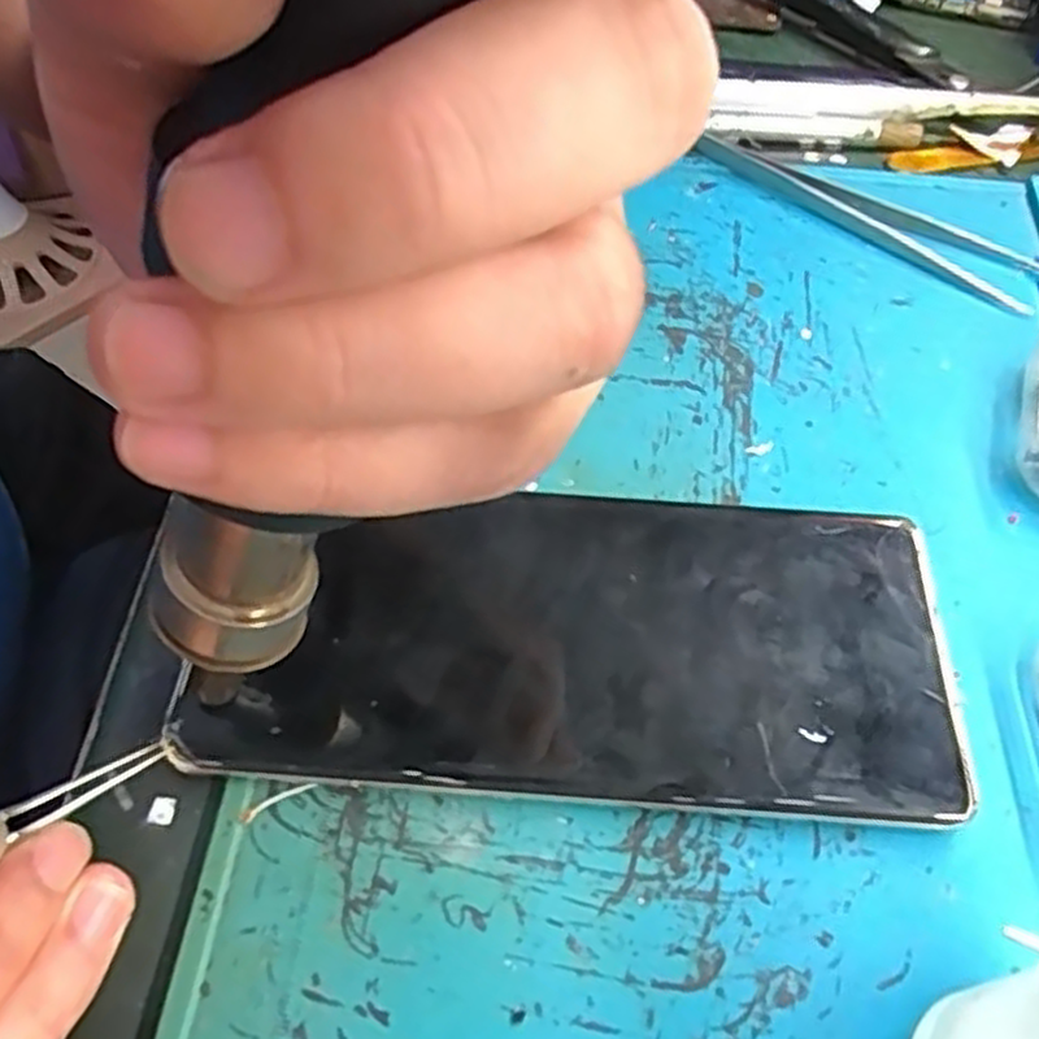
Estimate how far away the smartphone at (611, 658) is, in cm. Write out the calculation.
Edge pixels: (148, 615), (945, 675)
Physical size across the line of sight ≈ 17.8 cm
Size in the image = √((945 − 148)² + (675 − 615)²) = 799 px
Focal length ≈ 890 px
Depth = focal length × physical size ÷ size in the image = 890 × 17.8 ÷ 799 = 19.8 cm
